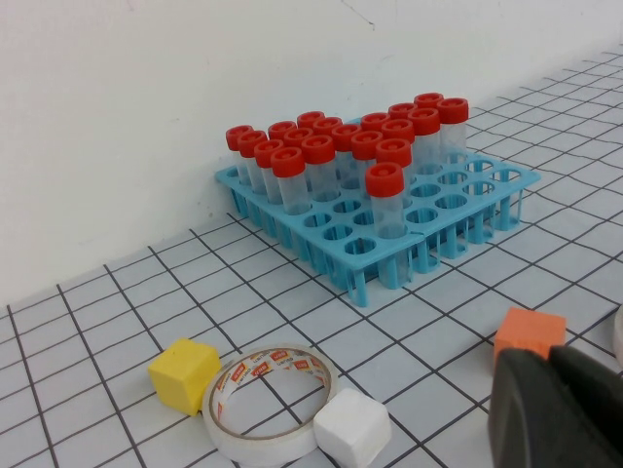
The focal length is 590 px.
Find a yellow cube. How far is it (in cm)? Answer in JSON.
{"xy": [182, 370], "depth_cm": 40.0}
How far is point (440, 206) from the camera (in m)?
0.525
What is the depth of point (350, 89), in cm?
72.9
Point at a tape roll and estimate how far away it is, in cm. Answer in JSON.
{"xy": [277, 448], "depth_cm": 35.7}
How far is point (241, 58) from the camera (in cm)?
63.1
